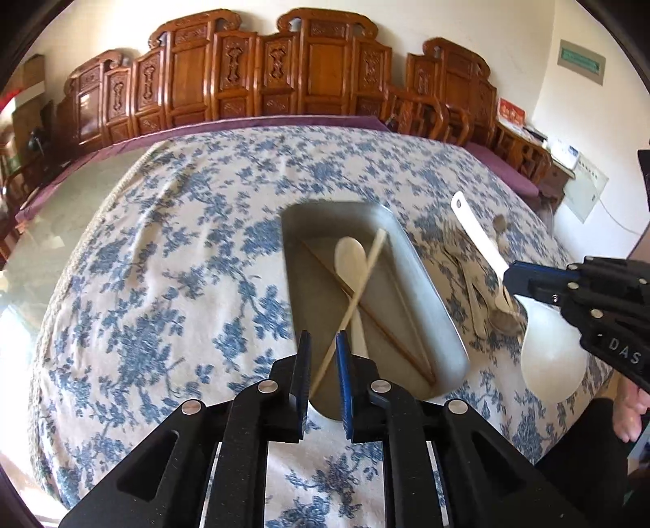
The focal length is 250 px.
how far apart the white rice paddle at (479, 236) and the metal tray at (423, 284)
I need it in millimeters.
83
How much distance separates the camera from the white spoon at (349, 259) (millimeters)?
257
Quick one: depth of the spot at (385, 104) (millimeters)?
1068
Say the depth of the white rice paddle at (479, 236). I need it in millimeters.
137
Please give distance of the spot at (385, 104) from the white spoon at (349, 259). I need it in millimeters.
1244
Compute the norm of the vector from the spot at (192, 128) to the spot at (448, 318). I need it in millimeters.
1272
